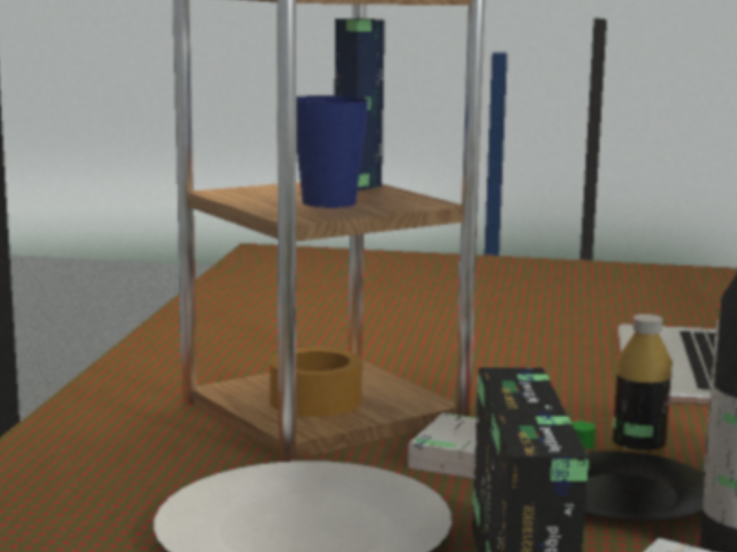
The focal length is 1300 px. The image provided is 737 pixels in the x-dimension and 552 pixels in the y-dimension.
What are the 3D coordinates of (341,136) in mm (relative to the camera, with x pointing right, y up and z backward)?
(-28, 145, -1358)

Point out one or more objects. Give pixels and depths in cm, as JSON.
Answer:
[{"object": "plate", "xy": [642, 487], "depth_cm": 126.8}, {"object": "bottle", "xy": [642, 390], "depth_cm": 132.1}]

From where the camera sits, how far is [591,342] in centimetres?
178.1

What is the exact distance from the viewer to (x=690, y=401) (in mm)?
1526

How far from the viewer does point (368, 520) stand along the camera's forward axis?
1190 mm

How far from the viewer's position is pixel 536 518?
0.949 m

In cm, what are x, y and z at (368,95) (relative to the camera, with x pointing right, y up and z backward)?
(0.1, 20.3, -147.6)

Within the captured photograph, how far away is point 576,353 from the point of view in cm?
172.8

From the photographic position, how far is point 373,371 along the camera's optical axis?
5.194ft

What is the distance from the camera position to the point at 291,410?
52.04 inches

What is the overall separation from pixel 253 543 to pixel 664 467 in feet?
1.427

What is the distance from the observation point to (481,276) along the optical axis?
2154mm
